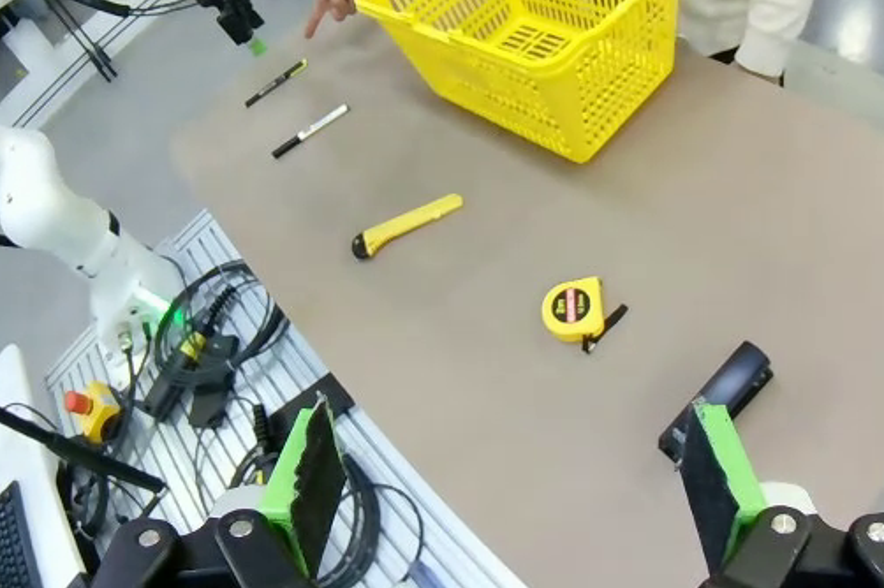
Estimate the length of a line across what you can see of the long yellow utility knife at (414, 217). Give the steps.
Real size ≈ 14.2 cm
Edges: (352, 252), (457, 194)
Apparent size = √((457 - 352)² + (252 - 194)²) = 120 px
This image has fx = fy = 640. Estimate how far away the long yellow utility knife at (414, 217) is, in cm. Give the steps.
Depth = focal length × real size / apparent size = 640 × 14.2 / 120 = 75.7 cm
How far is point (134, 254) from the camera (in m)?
0.949
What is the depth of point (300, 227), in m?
0.821
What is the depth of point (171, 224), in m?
2.416
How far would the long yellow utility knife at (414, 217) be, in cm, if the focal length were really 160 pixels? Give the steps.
Depth = focal length × real size / apparent size = 160 × 14.2 / 120 = 18.9 cm
